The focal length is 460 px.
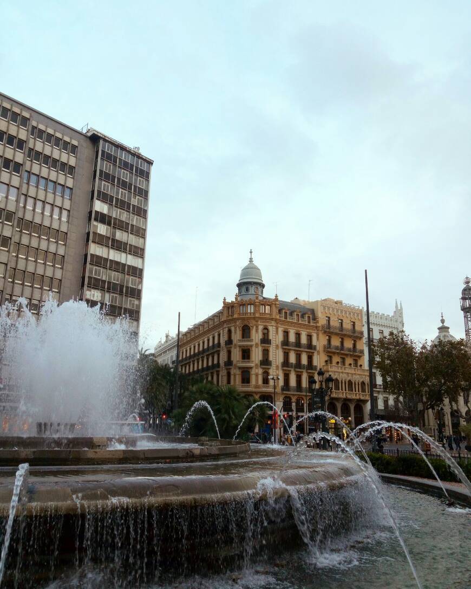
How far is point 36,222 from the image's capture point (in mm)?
44750

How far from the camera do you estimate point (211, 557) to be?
656 centimetres

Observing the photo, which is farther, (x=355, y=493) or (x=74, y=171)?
(x=74, y=171)

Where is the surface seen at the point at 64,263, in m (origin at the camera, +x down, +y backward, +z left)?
(-3.17, -46.12, 17.29)

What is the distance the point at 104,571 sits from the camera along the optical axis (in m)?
5.82

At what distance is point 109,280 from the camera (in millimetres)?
48438

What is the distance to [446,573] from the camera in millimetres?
6641

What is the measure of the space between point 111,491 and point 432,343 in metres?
36.1

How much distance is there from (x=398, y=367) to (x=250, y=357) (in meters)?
22.6

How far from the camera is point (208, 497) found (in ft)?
20.9

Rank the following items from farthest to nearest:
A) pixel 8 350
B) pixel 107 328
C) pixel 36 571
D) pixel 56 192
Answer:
pixel 56 192, pixel 8 350, pixel 107 328, pixel 36 571

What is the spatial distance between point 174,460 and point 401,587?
5.03 m

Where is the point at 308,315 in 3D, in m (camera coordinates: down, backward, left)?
(2.78, -60.06, -9.57)

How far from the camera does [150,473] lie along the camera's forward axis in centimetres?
749

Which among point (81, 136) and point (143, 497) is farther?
point (81, 136)

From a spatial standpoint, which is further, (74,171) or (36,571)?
(74,171)

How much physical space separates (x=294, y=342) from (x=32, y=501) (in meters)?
52.8

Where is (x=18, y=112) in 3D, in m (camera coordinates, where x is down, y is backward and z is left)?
(-17.71, -44.50, 21.17)

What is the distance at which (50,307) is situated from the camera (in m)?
21.1

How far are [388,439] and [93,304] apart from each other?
114 feet

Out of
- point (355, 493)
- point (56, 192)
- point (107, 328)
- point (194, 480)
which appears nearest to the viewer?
point (194, 480)

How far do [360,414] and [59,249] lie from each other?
41.4 m

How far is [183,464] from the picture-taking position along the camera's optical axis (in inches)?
356
